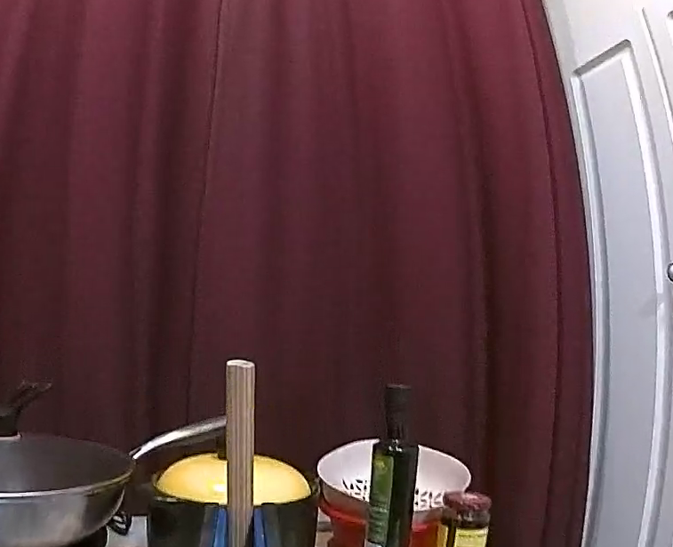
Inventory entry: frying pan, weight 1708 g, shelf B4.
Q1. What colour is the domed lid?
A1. The domed lid is yellow.

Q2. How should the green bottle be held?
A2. Upright, gripped around its body.

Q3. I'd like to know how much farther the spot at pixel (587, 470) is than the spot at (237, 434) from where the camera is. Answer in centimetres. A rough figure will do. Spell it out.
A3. eighty-seven centimetres

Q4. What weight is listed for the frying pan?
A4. 1708 g

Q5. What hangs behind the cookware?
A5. A long, pleated curtain hangs behind it.

